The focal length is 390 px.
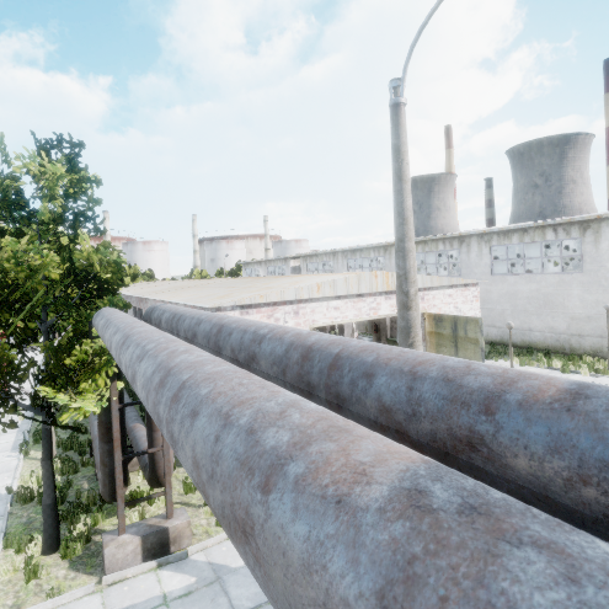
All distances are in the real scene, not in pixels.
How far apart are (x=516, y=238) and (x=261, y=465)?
96.3 ft

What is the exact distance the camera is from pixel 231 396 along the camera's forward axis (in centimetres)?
172

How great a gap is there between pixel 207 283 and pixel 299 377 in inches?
866

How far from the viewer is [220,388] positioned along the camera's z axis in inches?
72.9

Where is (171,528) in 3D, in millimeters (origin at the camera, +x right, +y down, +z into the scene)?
(-2898, 4802, 8696)

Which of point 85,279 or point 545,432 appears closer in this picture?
point 545,432

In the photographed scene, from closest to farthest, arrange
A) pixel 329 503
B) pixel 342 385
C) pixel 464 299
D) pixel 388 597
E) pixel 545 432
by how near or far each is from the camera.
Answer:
pixel 388 597
pixel 329 503
pixel 545 432
pixel 342 385
pixel 464 299

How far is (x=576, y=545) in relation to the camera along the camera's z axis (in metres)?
0.75

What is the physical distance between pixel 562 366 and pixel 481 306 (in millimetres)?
8716

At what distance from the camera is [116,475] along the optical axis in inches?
326

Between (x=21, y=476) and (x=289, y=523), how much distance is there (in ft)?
49.3

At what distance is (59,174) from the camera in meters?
7.72

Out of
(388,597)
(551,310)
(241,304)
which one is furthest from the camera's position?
(551,310)

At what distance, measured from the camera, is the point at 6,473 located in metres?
12.5

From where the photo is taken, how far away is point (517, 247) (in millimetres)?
43160

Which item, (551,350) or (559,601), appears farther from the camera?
(551,350)

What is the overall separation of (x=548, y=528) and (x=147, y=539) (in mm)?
9616

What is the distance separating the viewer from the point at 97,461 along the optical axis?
10475 millimetres

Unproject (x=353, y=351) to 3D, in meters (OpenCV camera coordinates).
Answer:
(0.31, 0.30, 2.61)

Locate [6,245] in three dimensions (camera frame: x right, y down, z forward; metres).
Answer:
(-6.42, -1.27, 8.00)

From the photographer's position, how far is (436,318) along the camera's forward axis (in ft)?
52.6

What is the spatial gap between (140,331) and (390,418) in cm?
278

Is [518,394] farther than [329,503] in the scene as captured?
Yes
